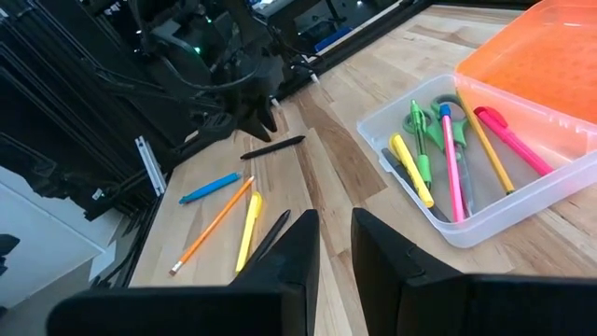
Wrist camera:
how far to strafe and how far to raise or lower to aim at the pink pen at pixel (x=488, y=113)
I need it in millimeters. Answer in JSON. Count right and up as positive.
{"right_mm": 178, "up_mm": 1}
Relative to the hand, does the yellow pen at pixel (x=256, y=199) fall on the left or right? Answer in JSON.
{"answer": "left"}
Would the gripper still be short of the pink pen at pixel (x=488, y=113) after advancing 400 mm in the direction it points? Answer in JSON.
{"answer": false}
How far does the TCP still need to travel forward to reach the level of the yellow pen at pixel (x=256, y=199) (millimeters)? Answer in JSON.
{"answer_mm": 294}
